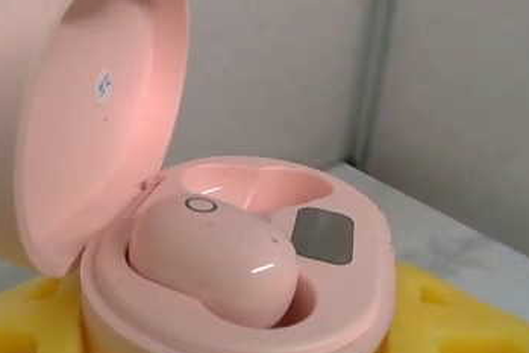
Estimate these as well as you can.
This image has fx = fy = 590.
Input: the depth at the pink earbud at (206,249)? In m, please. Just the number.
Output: 0.067
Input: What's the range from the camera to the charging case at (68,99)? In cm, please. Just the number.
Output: 8.1
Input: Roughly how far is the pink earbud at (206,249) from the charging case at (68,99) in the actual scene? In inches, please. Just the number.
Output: 1.2
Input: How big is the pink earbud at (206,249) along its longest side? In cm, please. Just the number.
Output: 2.1
